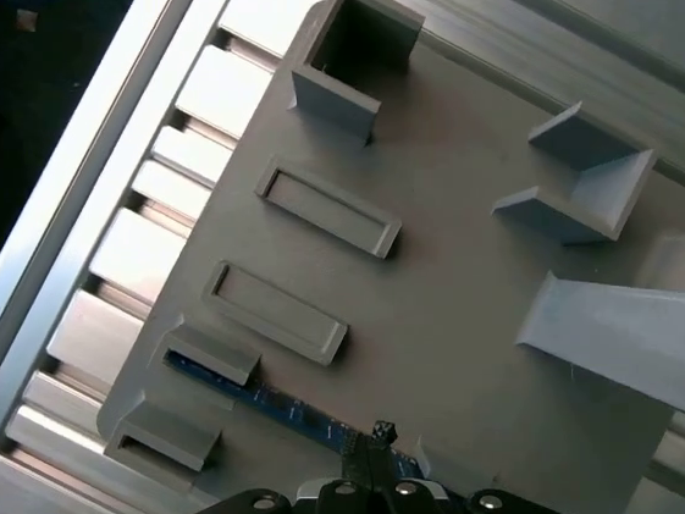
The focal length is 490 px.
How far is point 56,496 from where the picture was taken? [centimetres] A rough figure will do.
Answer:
20 cm.
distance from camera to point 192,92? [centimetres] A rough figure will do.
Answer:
20 cm.
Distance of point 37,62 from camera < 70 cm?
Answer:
No.
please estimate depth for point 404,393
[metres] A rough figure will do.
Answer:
0.20 m.
